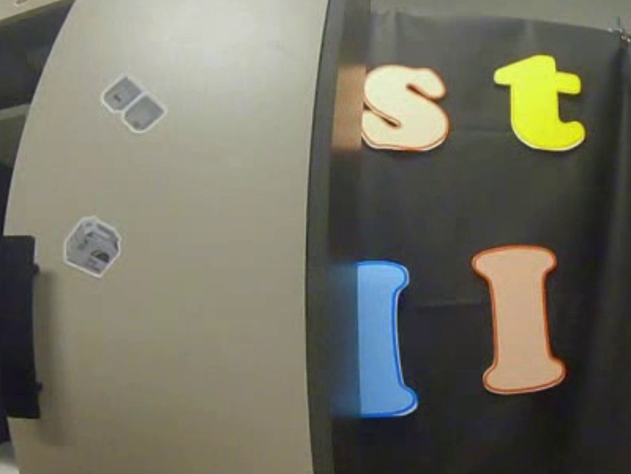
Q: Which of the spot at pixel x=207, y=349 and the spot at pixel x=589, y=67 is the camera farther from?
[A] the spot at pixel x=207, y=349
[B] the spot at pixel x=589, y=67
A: B
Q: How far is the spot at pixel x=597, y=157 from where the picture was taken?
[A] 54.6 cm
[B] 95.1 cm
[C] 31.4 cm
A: B
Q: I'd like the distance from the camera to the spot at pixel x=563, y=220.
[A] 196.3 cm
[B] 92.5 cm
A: B
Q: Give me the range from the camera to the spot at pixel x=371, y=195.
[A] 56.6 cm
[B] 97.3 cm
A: B
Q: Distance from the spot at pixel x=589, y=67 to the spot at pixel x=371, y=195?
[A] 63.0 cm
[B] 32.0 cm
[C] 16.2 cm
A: A
